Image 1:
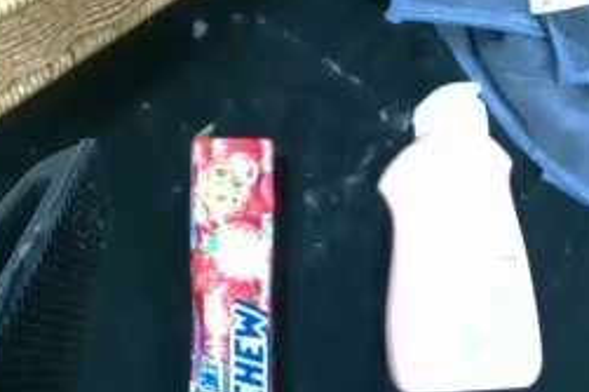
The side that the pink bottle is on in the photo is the right.
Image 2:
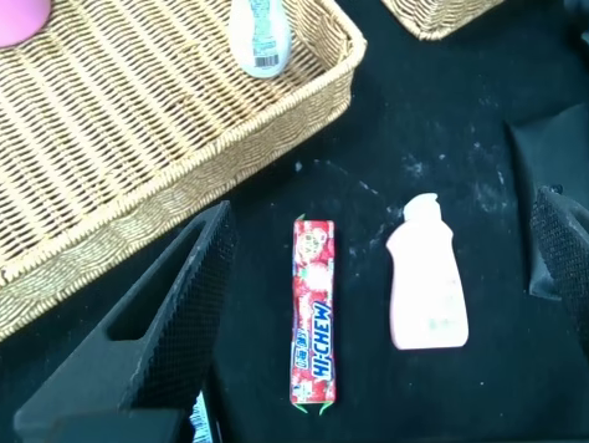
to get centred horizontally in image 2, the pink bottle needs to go left.
